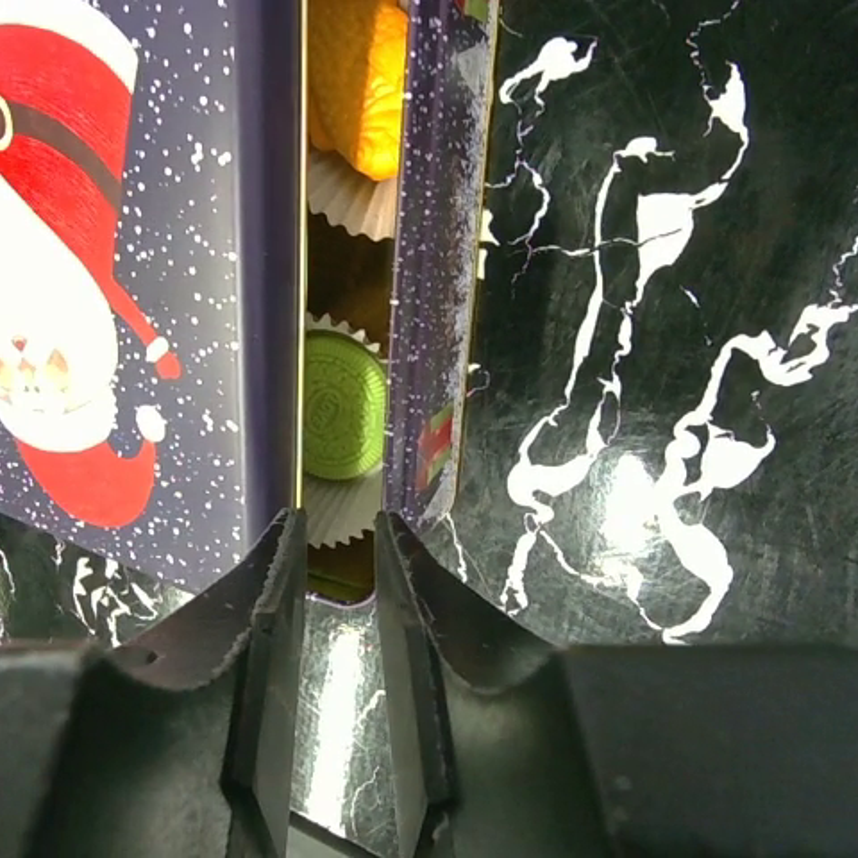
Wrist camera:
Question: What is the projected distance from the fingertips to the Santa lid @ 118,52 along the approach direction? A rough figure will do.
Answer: Around 7 cm

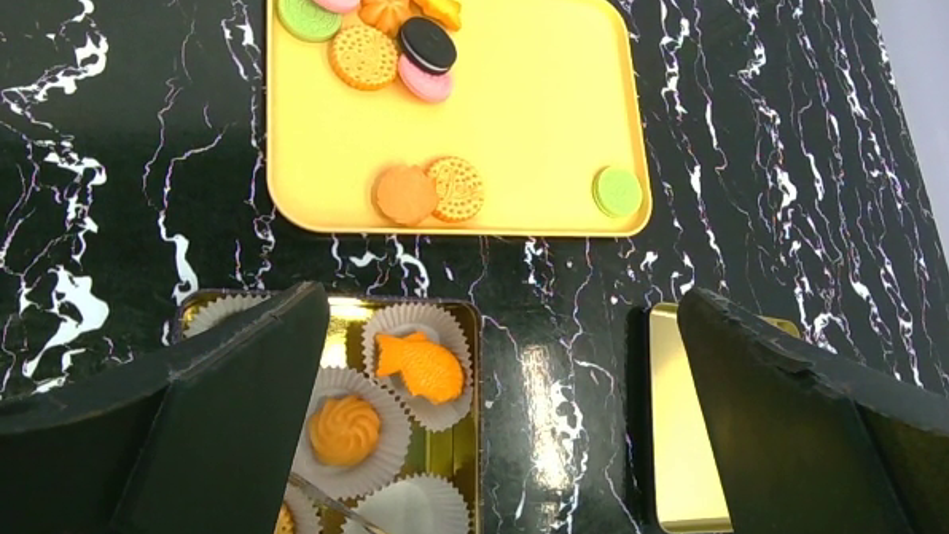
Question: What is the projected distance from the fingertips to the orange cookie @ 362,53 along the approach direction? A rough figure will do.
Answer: Around 29 cm

